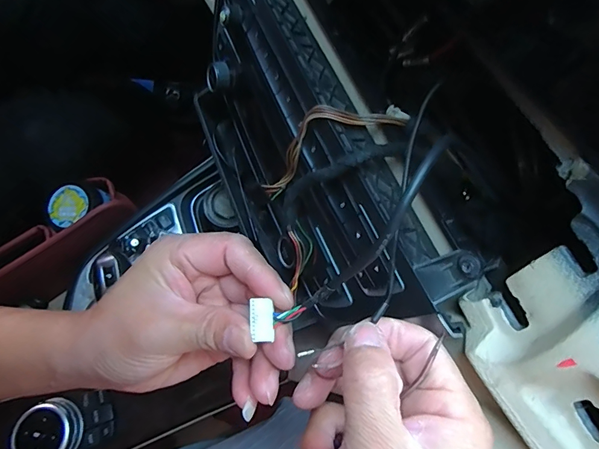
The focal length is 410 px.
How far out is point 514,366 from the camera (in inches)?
7.34

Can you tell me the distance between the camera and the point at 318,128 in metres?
0.253

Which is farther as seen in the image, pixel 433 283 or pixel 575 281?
pixel 433 283

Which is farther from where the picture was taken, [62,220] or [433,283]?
[62,220]

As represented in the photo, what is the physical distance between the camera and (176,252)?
22.1cm

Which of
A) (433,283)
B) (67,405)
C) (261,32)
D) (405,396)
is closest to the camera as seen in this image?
(405,396)

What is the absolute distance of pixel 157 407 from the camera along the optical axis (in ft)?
1.379

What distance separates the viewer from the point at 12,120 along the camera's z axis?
17.47 inches

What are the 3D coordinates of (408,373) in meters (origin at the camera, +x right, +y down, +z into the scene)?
(0.052, 0.070, 0.196)

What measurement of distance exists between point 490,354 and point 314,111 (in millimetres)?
165

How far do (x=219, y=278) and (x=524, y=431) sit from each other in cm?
16.7

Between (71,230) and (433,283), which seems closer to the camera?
(433,283)

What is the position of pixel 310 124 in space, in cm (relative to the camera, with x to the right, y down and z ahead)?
(0.7, -6.3, 25.4)

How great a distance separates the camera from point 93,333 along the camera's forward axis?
0.221m

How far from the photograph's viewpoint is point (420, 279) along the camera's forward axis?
0.703 feet

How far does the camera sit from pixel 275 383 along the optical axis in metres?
0.202

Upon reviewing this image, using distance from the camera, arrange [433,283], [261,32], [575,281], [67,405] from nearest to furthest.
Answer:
[575,281] < [433,283] < [261,32] < [67,405]

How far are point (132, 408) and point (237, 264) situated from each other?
0.968ft

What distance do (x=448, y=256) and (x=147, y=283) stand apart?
163 mm

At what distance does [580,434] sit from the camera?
179 mm

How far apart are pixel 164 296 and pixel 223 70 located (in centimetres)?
20.1

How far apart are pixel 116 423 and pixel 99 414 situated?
1.9 centimetres

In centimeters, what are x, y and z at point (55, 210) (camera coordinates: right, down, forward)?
(-28.5, -1.7, 47.7)
